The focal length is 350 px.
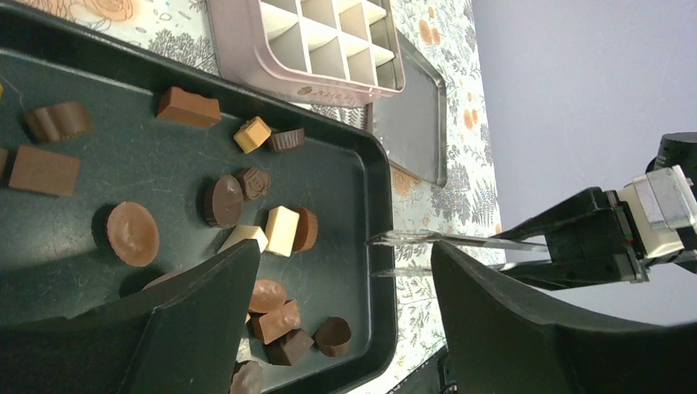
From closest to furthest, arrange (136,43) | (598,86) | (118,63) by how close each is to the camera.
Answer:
(118,63) → (136,43) → (598,86)

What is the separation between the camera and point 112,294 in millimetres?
199

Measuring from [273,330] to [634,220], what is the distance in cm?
30.2

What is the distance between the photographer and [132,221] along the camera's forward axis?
7.70 inches

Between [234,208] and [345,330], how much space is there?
14.8 cm

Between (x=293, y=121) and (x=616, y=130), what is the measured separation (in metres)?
0.664

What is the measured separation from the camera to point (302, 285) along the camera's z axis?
1.006 ft

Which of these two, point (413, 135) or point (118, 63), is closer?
point (118, 63)

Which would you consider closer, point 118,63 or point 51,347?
point 51,347

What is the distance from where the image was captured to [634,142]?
64.8 cm

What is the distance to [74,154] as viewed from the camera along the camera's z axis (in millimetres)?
193

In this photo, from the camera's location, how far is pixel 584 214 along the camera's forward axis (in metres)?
0.305

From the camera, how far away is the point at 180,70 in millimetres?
220

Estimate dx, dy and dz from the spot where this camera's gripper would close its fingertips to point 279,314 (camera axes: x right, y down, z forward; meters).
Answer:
(-0.051, 0.067, 0.115)

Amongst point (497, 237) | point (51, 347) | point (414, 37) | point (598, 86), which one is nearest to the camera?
point (51, 347)

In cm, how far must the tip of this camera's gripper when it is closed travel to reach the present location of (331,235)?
19.5

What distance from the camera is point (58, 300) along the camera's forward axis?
0.593 feet

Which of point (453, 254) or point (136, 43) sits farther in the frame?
point (136, 43)

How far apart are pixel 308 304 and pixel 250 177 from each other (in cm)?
12.4

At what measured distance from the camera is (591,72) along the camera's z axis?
26.79 inches

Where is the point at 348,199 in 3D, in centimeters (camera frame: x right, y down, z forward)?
(-0.2, -0.2, 36.8)

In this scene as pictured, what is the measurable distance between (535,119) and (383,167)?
0.526 meters

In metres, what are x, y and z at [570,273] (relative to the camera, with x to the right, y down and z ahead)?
(0.197, 0.065, 0.312)

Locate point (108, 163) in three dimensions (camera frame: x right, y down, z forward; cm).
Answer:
(-14.1, -2.2, 20.5)

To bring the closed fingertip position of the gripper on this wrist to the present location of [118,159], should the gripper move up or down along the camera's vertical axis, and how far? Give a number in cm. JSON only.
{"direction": "up", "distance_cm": 4.4}

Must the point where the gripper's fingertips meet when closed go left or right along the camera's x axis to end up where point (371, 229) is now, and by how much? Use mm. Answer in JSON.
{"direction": "right", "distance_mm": 25}

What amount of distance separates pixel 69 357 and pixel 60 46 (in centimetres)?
20.3
